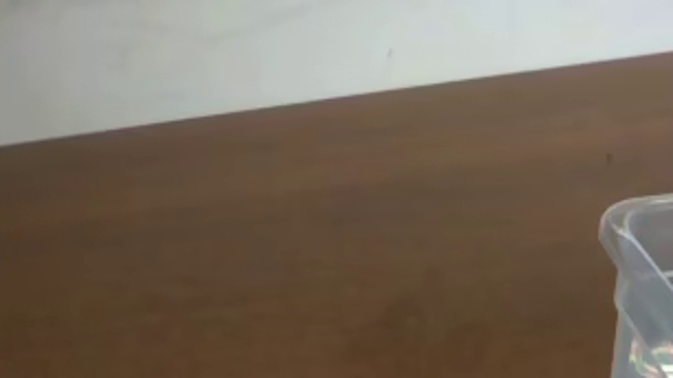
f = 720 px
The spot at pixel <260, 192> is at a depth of 489 mm.
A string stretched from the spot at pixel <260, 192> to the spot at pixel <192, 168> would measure 70 mm.
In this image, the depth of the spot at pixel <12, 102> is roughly 571 mm.
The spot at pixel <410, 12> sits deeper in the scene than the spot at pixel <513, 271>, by 196 mm.
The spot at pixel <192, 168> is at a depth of 528 mm.
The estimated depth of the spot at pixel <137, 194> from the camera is 497 mm.
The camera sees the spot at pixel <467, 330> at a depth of 360 mm.
